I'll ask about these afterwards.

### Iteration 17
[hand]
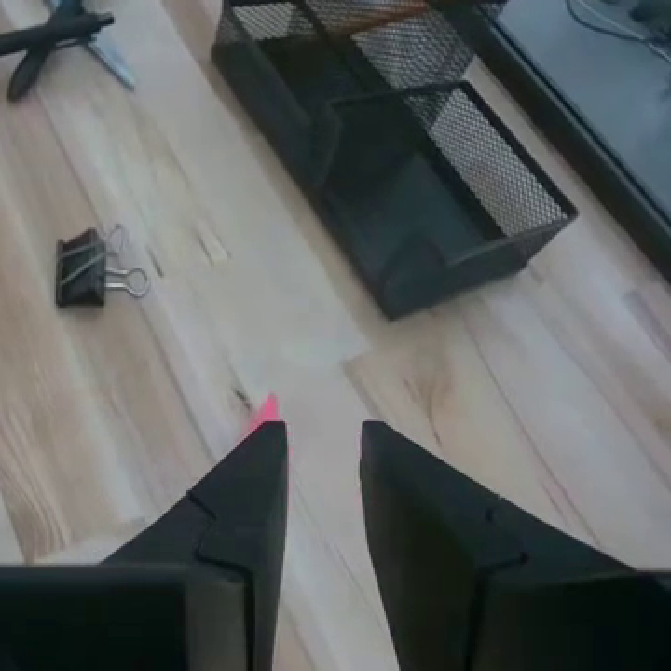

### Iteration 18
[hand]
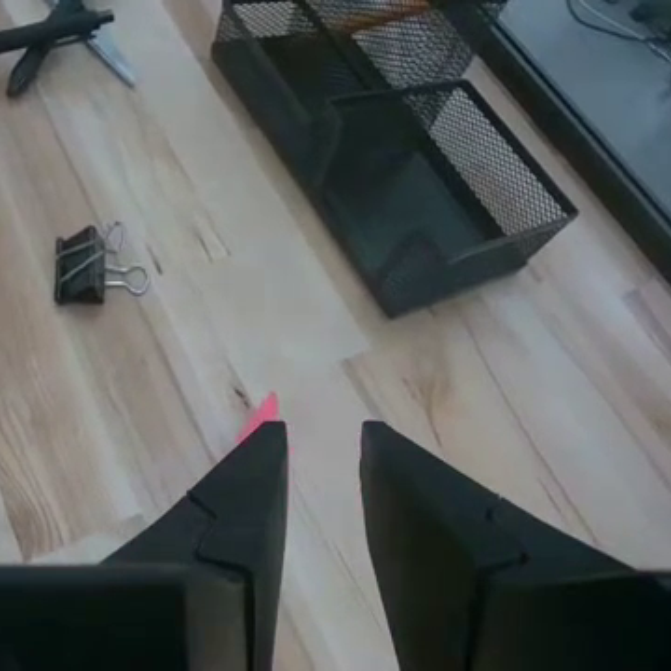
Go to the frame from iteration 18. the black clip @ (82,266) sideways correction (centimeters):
9.1 left

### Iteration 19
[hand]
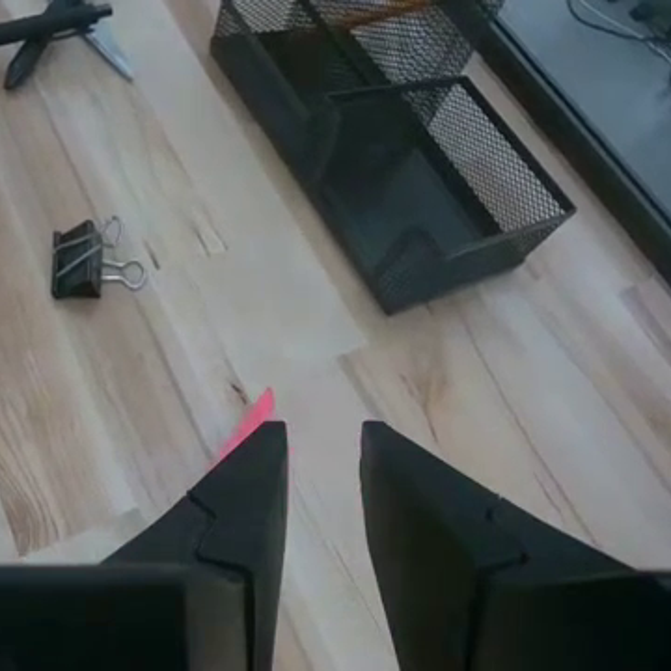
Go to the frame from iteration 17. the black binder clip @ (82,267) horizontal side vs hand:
left
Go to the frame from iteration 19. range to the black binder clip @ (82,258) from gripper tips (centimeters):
18.5
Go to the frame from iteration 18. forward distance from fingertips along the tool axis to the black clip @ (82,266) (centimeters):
16.0
